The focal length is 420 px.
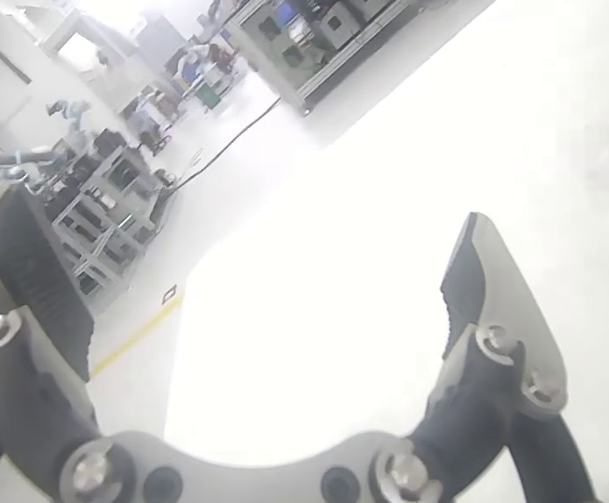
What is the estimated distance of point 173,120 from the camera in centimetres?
652.0

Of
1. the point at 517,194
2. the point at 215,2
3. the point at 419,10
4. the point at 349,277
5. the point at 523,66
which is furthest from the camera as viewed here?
the point at 215,2

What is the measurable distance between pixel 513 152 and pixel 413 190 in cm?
9.8

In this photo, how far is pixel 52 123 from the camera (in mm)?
4979

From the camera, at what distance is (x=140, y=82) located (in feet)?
18.68

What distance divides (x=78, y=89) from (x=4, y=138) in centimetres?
113.9

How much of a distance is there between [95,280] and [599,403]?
410.4cm

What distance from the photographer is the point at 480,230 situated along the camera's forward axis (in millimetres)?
118

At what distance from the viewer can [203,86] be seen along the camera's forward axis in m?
6.44

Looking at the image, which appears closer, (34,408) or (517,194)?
(34,408)

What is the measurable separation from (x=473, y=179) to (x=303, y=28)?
10.928ft

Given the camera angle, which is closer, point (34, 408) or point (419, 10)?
point (34, 408)

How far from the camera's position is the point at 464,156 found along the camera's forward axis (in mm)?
410

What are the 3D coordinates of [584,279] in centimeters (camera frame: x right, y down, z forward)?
(16.1, 1.6, 25.6)

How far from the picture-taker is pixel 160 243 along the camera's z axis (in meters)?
3.67

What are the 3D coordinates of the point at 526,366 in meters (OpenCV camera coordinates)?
(0.044, 0.023, 0.090)

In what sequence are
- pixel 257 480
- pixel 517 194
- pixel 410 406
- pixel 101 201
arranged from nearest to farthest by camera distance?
pixel 257 480, pixel 410 406, pixel 517 194, pixel 101 201

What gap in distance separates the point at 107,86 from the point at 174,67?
1119mm

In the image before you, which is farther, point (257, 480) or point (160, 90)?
point (160, 90)

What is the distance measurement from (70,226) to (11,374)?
4270 mm

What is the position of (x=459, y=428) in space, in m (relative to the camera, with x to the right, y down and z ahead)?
(0.026, 0.029, 0.076)

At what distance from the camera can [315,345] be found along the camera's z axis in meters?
0.37

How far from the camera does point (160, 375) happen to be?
80.35 inches
